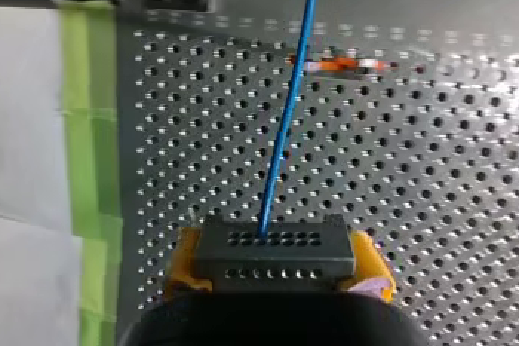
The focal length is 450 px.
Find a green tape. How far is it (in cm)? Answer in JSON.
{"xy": [88, 18], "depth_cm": 38.2}
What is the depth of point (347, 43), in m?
0.35
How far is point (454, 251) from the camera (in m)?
0.39
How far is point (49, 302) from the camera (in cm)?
47.0
